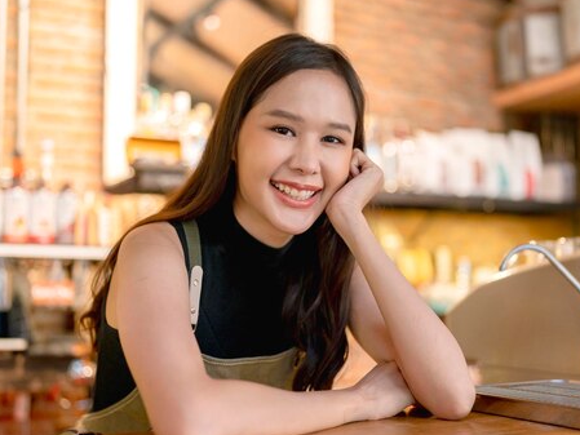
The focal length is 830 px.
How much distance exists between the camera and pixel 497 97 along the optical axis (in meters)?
4.84

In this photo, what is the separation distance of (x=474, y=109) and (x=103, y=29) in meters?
2.17

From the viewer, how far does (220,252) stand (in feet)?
5.10

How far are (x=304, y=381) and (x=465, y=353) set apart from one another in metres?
0.67

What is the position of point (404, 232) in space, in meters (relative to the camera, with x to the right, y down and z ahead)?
(0.63, 0.09, 4.55)

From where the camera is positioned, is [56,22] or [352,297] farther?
[56,22]

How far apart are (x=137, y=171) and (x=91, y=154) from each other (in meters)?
0.56

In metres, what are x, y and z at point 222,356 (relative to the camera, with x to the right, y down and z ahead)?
(-0.13, 0.26, 1.55)

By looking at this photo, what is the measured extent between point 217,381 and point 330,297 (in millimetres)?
550

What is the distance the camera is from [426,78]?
4.74 metres

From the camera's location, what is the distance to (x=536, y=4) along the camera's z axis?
4600 millimetres

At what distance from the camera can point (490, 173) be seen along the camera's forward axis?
4.40m

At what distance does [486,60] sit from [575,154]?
783 mm

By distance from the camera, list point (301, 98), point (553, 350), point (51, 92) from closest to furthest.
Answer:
point (301, 98)
point (553, 350)
point (51, 92)

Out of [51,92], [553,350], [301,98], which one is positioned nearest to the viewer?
[301,98]

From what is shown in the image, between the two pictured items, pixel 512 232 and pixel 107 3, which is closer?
pixel 107 3

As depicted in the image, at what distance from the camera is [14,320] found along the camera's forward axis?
3.33 metres

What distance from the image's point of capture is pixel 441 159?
4304 mm

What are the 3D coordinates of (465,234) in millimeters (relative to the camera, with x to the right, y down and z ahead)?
(996, 95, 4691)

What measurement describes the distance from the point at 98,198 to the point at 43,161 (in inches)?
13.0

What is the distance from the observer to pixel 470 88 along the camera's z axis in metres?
4.86

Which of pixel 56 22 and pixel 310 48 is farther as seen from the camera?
pixel 56 22

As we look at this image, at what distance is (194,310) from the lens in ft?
4.81
